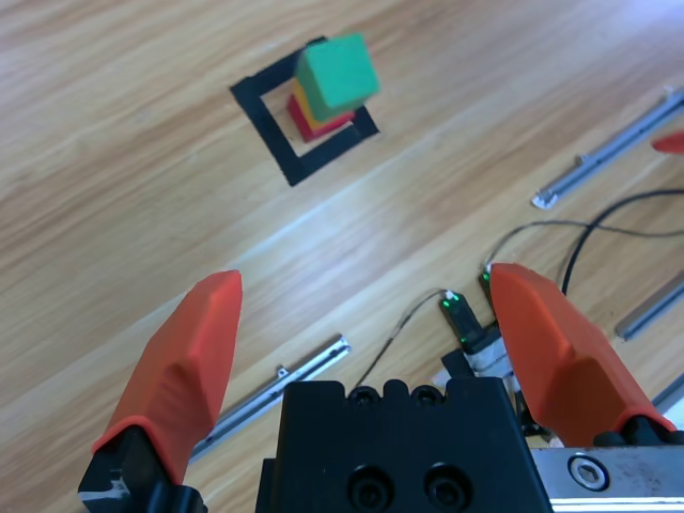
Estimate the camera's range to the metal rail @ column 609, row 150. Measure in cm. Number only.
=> 46.0
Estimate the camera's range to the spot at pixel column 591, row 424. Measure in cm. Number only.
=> 9.2
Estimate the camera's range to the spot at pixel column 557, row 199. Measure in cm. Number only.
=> 44.3
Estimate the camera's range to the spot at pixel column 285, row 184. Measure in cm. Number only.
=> 38.9
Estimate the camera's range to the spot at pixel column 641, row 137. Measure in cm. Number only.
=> 47.2
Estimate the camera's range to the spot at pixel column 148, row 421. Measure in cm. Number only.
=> 8.0
